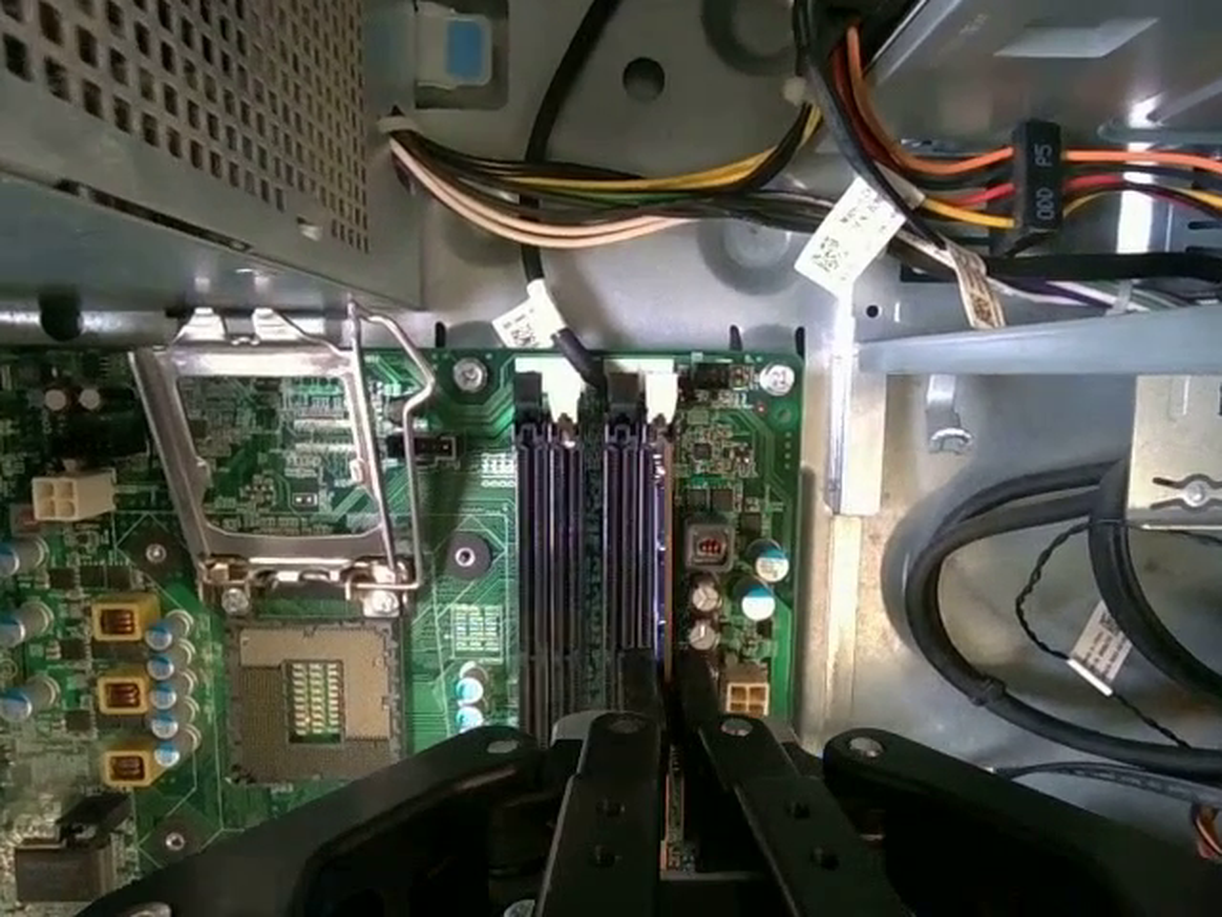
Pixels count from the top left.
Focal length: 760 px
<question>Quick one: is the open processor socket under 2.4 inches wide? Yes or no?</question>
<answer>yes</answer>
<question>Any idea how far the ram at (x=652, y=574) is from the open processor socket at (x=306, y=707) in inches?</question>
<answer>about 3.8 inches</answer>
<question>Guess how far the ram is from the lens. Give it in inches.</question>
<answer>about 6.4 inches</answer>
